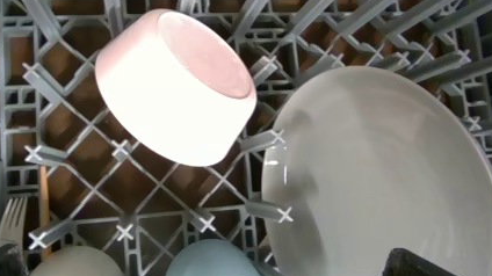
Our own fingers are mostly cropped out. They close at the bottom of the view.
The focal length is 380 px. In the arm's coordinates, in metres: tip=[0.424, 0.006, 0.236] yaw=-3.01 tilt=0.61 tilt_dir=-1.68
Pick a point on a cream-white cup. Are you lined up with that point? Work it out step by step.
Cream-white cup: pixel (175, 84)
Where the gripper would land if lowered straight down: (161, 212)
Offset right in the picture ≈ 0.002 m
Offset up in the picture ≈ 0.082 m
Picture right, in the arm's axes = (cos(yaw), sin(yaw)) = (cos(-3.01), sin(-3.01)) = (-0.991, -0.131)
Picture up, in the arm's axes = (-sin(yaw), cos(yaw)) = (0.131, -0.991)
Move = offset right * picture right + offset up * picture up = 0.002 * (-0.991, -0.131) + 0.082 * (0.131, -0.991) = (0.009, -0.082) m
New position = tip + move = (0.424, 0.006) + (0.009, -0.082) = (0.433, -0.076) m
Length of the move = sqrt(0.009^2 + (-0.082)^2) = 0.082 m
Lined up (within 0.02 m)? 0.082 >= 0.02, so no
